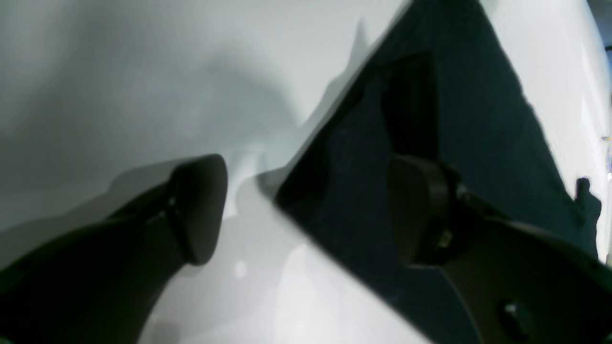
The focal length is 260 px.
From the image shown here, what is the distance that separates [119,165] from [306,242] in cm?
8.8

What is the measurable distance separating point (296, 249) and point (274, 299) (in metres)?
0.025

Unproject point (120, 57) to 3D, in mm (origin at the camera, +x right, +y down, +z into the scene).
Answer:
(-76, -47, 103)

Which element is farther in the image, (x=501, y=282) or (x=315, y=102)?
(x=315, y=102)

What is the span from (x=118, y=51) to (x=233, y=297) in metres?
0.112

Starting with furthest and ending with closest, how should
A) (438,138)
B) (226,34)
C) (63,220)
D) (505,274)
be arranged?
(438,138)
(226,34)
(63,220)
(505,274)

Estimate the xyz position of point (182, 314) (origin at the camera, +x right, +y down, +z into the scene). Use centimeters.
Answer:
(-5.1, 5.5, 10.2)

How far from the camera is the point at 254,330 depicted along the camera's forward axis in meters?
0.115

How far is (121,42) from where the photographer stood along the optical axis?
104 millimetres

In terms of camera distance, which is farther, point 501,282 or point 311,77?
point 311,77

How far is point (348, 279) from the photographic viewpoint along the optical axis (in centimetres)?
14.4

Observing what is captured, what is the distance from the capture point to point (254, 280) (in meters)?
0.118

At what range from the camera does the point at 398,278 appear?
0.164m

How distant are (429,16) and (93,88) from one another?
0.818 feet

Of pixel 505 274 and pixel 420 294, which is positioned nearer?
pixel 505 274

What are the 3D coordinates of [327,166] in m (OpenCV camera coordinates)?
(0.009, -0.005, 0.148)

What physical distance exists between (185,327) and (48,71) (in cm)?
10.7

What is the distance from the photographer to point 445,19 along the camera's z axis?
0.239 metres

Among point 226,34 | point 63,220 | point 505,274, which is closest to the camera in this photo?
point 505,274

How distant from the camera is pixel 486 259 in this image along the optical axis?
64 mm

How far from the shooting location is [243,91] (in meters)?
0.129

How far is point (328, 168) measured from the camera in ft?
0.485

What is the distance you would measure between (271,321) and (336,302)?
37 mm
